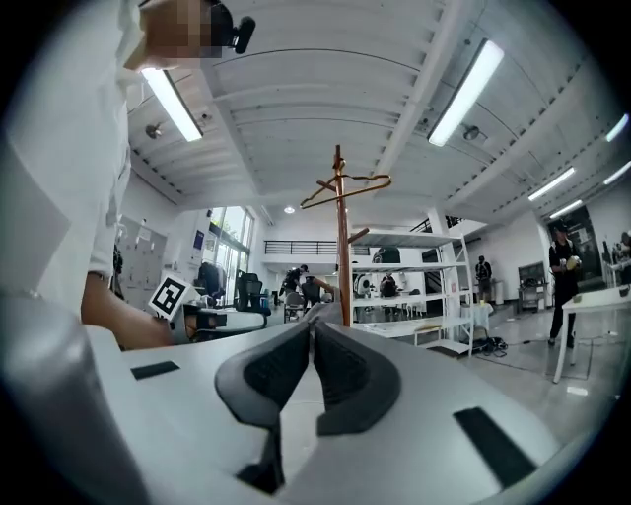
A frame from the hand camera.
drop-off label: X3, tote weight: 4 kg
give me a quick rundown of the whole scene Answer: A wide fisheye view of a bright white workshop or lab, with dark gripper fingers in the foreground. Behind them are a wooden coat stand with a hanger, white metal shelving, office chairs and several people. Someone in a white shirt stands close by on the left, with their face blurred out.
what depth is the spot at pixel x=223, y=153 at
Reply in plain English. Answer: The camera is separated from the spot at pixel x=223, y=153 by 1.71 m.
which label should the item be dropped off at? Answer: It should be dropped off at X3.
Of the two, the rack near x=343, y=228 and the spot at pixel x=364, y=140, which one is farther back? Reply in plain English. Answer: In this photo, of the rack near x=343, y=228 and the spot at pixel x=364, y=140, the more distant one is the spot at pixel x=364, y=140.
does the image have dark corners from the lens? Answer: Yes, strong dark vignetting
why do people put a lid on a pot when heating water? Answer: The lid traps heat and steam, so the water boils faster.
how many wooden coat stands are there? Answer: One
